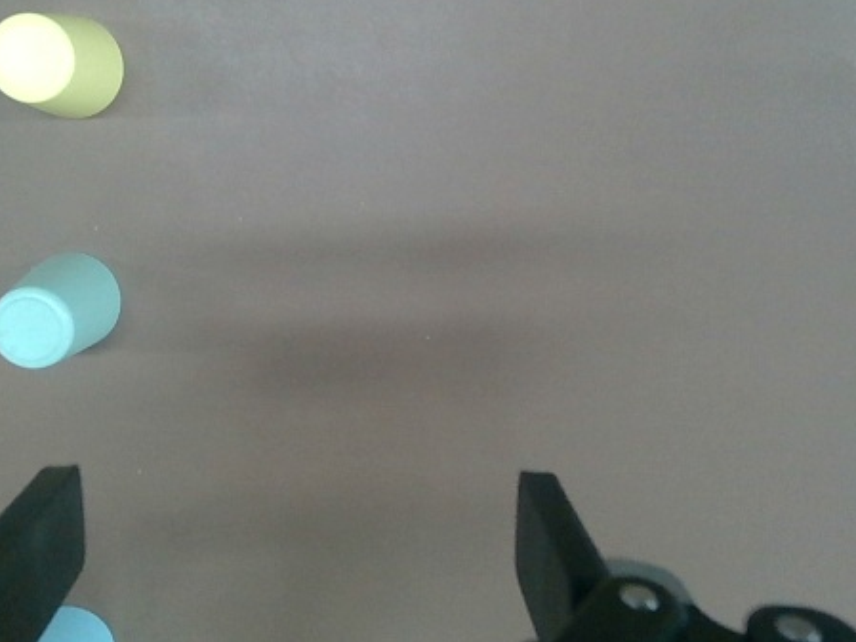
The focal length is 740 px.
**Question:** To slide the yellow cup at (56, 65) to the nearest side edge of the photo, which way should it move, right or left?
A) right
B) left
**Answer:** B

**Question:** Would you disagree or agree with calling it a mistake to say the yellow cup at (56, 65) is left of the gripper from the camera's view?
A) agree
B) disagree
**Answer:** B

